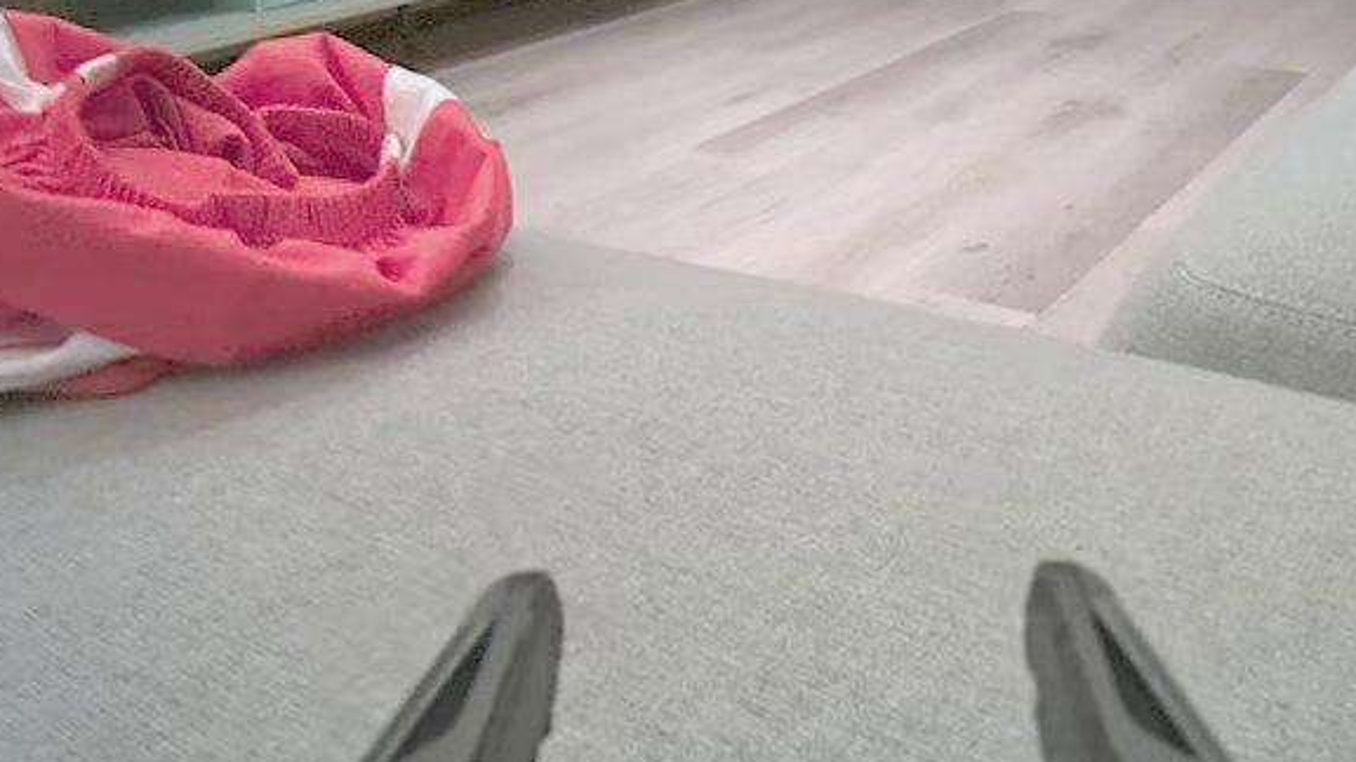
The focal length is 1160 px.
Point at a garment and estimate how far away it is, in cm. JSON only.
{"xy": [109, 215], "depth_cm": 32.6}
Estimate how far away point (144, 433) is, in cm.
34.1
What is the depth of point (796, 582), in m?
0.261
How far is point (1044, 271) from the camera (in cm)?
139.2
